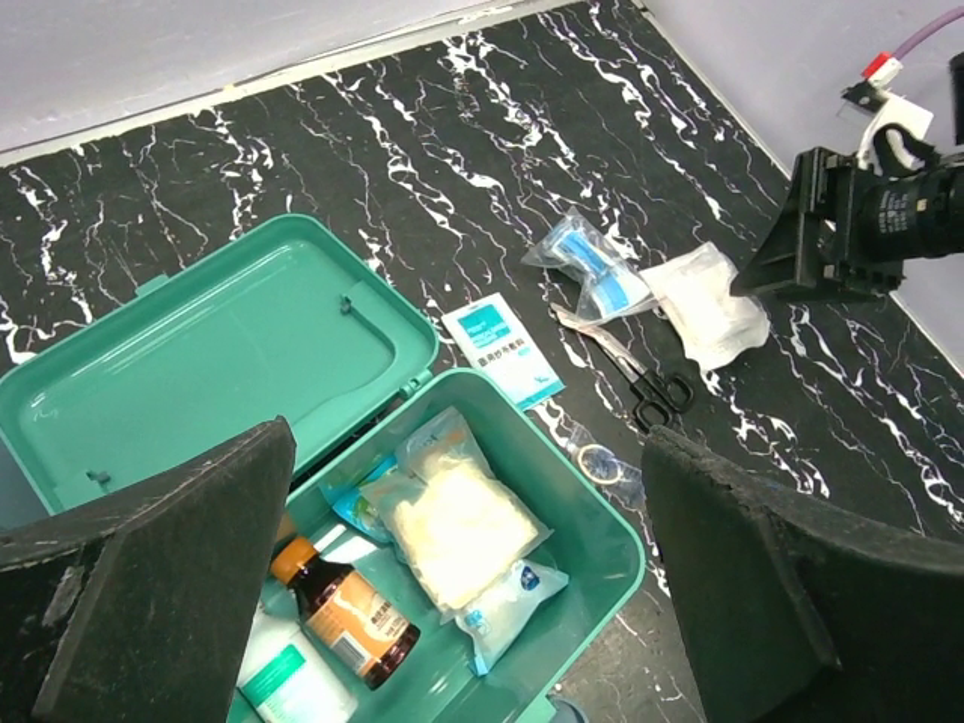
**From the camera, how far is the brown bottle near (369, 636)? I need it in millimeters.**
345

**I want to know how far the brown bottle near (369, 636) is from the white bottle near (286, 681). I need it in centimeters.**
5.0

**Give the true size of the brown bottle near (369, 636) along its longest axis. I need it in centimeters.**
9.9

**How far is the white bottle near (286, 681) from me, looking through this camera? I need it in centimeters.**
32.9

